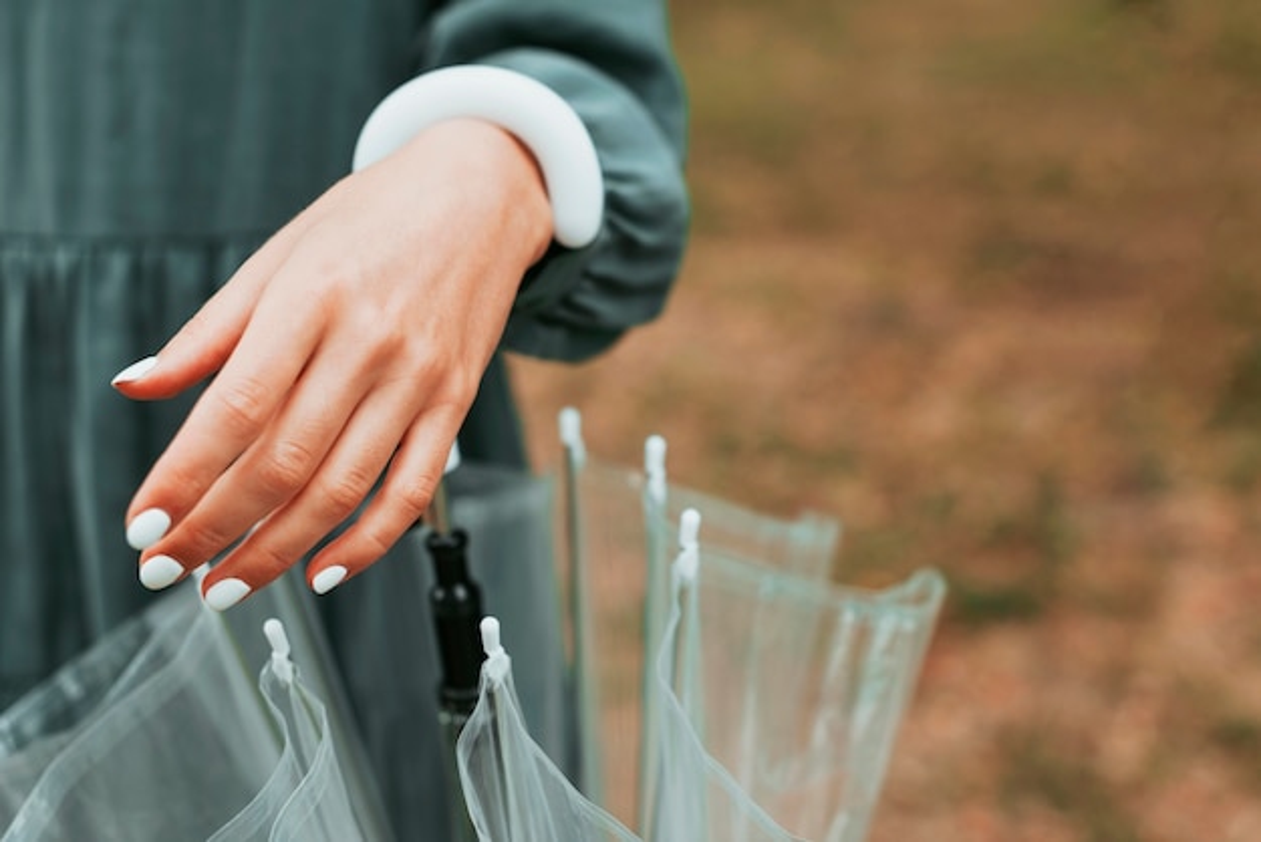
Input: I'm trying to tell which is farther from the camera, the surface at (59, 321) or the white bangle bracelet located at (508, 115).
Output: The surface at (59, 321)
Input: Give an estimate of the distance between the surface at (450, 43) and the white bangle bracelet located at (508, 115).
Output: 10.7 cm
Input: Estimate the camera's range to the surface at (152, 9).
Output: 84.2 cm
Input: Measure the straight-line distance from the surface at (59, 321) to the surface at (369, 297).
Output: 30.1 cm
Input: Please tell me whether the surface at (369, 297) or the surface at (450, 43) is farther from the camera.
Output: The surface at (450, 43)
